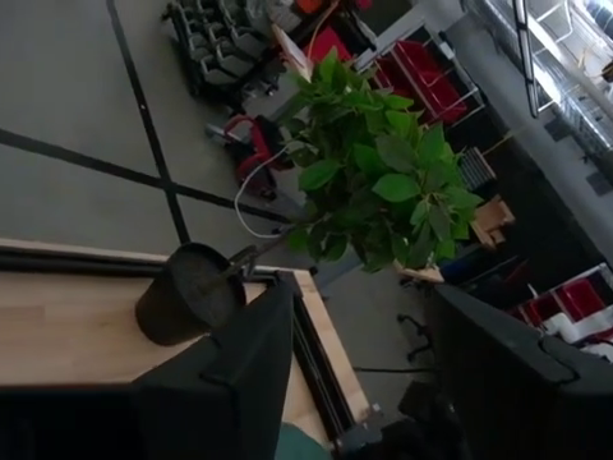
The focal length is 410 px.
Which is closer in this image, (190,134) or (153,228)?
(153,228)

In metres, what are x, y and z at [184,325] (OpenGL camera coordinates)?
(-0.144, -0.113, -0.495)

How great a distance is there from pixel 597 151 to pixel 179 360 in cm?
509.8

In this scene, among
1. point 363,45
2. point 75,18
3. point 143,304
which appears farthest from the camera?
point 363,45

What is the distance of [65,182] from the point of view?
1.764 meters

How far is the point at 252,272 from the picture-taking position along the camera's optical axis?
76.8 centimetres

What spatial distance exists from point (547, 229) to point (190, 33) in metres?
3.796

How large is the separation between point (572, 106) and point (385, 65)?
2.191 m

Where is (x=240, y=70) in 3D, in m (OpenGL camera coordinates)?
(-0.493, 1.198, -3.139)

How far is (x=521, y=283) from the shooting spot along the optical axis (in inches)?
155.04

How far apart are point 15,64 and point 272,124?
4.988 feet

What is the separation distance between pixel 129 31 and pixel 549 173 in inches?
164.51

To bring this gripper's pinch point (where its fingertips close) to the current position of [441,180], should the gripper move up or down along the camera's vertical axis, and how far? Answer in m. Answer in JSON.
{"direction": "up", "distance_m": 0.065}

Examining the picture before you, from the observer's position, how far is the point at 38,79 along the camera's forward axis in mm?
1977

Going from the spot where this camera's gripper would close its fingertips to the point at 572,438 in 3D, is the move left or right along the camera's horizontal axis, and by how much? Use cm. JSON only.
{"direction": "right", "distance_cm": 2.0}

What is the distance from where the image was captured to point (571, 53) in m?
3.953

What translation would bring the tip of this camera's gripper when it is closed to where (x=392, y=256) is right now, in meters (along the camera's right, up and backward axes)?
(0.067, -0.005, -0.277)

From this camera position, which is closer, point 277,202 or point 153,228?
point 153,228

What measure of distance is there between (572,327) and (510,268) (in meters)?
2.226

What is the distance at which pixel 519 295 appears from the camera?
391.1 cm

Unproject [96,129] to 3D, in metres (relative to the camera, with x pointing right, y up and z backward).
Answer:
(-1.045, 0.500, -2.096)

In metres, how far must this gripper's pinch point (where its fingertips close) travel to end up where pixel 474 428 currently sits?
0.040

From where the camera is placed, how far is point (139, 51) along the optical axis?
287.5 cm

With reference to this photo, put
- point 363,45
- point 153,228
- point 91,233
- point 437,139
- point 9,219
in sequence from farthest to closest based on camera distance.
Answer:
point 363,45 → point 153,228 → point 91,233 → point 9,219 → point 437,139

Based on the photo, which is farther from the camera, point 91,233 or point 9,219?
point 91,233

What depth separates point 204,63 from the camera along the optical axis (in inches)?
122.83

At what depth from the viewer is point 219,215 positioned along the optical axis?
2.519 metres
